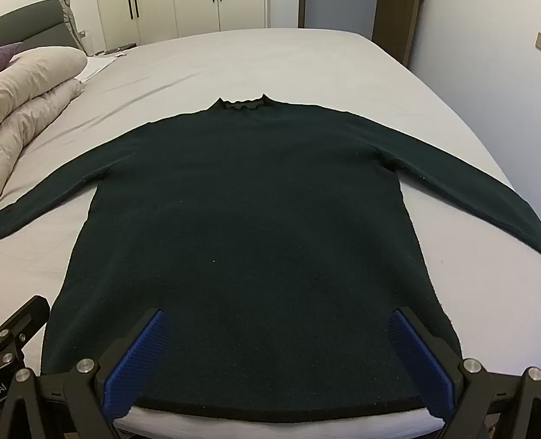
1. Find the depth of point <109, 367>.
Approx. 61 millimetres.
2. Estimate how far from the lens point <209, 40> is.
Approx. 1157 millimetres.
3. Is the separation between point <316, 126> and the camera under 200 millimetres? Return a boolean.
False
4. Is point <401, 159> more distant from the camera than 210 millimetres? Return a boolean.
True
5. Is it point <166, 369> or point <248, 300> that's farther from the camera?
Point <248, 300>.
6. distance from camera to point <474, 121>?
Approx. 1303 millimetres.
